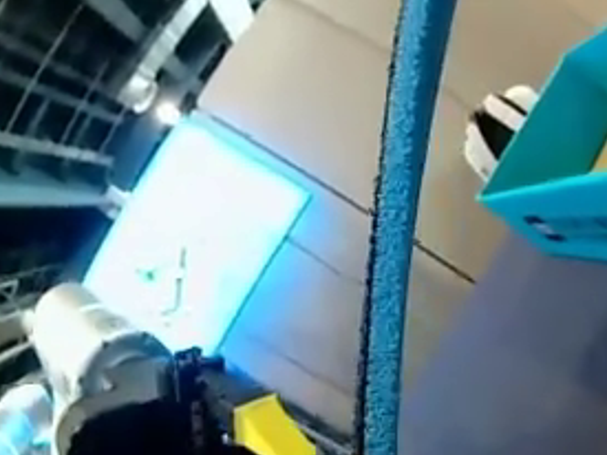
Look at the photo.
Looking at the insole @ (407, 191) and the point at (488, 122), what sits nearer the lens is the insole @ (407, 191).
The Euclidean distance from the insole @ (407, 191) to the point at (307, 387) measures 7 ft.
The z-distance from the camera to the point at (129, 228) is 6 ft.
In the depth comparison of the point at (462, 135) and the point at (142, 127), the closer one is the point at (462, 135).
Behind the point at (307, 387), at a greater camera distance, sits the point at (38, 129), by 11 ft.
